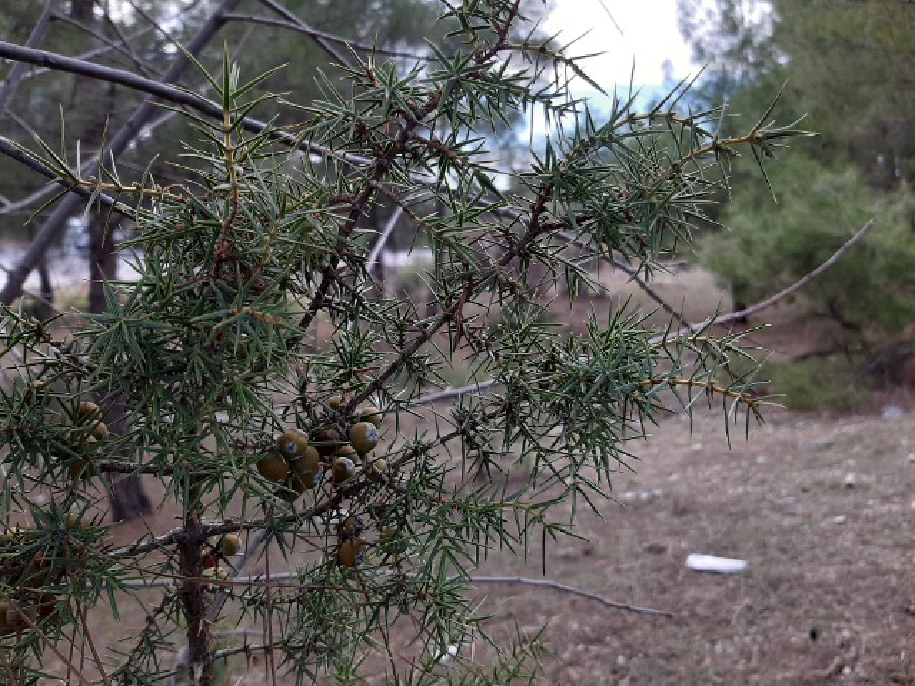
Relative to the camera, the white object on ground at (x=715, y=563) sits at a depth of 463 cm.
Seen from the camera, the point at (x=546, y=403) lies at a depth of 200 cm.
Looking through the camera, the point at (x=135, y=300) is about 189 cm away.
The camera is separated from the point at (x=558, y=143) by 199 cm.
The actual distance between the point at (x=93, y=456) and the white object on ground at (x=715, y=563) is close to 311 cm.
